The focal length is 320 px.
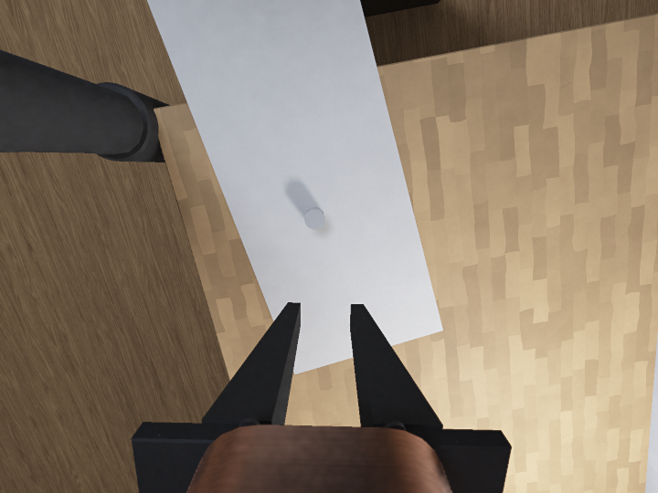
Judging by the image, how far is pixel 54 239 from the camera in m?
1.216

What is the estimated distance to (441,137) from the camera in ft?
1.390

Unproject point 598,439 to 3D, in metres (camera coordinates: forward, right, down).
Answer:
(0.552, 0.460, 0.331)

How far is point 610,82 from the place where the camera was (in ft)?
1.359

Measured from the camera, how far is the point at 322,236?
0.449 metres

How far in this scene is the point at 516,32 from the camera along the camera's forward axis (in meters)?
1.097

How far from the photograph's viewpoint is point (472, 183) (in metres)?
0.440

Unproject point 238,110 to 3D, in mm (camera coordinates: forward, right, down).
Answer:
(407, -115, -171)

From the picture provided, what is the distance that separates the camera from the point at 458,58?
0.402 metres

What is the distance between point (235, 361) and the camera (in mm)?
493

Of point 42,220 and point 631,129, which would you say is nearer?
point 631,129

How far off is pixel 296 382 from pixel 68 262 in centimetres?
121.0

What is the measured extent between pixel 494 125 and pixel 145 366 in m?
1.513

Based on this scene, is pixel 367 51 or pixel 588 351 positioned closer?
pixel 367 51

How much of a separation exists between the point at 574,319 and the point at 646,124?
285mm

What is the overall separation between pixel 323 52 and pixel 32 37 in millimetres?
1250

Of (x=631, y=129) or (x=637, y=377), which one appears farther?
(x=637, y=377)
